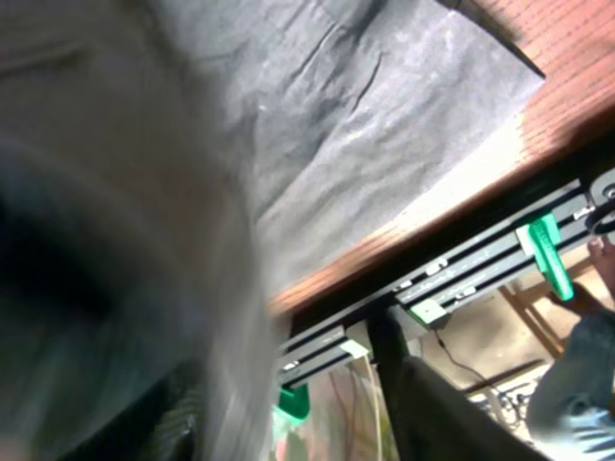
How far is the surface at [258, 41] from me, looking through this camera? No need to be exact. Answer: ~0.18 metres
Which is closer: the surface at [145, 433], the surface at [527, 51]? Answer: The surface at [145, 433]
Has the surface at [445, 117] got more than 0.1 metres of space between it and the camera? Reply YES or NO. Answer: YES
Distance between the surface at [445, 117] and the surface at [258, 41] please
No need to be exact. Answer: ~0.10 metres
what is distance of the surface at [305, 194] to the camera
No need to be exact. Answer: ~0.24 metres
